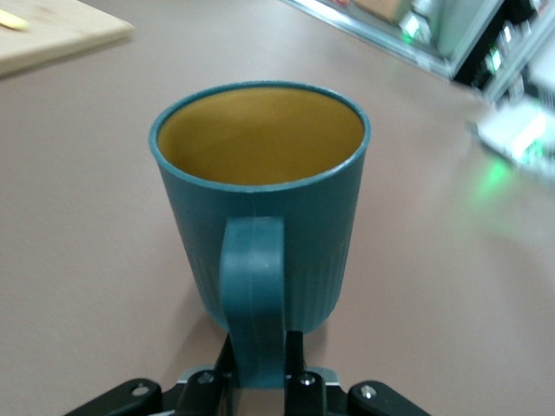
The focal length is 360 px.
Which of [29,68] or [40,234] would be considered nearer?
[40,234]

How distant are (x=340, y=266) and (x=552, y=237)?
488 mm

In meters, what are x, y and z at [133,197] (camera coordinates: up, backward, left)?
(0.007, -0.258, 0.102)

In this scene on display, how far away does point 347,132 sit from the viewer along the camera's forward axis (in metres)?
0.146

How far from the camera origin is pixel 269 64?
0.654m

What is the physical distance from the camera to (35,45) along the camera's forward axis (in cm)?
35.6

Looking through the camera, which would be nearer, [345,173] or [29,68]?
[345,173]

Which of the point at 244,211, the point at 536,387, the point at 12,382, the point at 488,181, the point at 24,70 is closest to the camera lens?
the point at 244,211

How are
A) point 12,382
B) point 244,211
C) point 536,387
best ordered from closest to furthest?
point 244,211, point 12,382, point 536,387

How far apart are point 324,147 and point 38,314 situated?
0.510ft

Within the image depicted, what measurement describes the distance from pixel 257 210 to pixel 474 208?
452 mm

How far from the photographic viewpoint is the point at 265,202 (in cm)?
10.7

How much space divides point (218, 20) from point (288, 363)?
0.810 meters

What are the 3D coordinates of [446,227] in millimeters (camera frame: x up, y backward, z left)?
(-22, -397, -190)

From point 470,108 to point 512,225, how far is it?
29.79 inches

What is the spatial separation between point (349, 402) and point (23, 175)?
0.242 meters

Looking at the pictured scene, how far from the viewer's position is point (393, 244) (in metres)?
0.331

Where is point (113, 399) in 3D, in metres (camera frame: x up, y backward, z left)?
(-0.057, -0.106, 0.048)

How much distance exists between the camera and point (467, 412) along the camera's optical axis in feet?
0.692

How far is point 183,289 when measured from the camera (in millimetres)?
211

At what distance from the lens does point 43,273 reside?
18.9 cm

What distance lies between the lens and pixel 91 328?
0.573ft

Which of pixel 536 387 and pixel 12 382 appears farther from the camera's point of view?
pixel 536 387
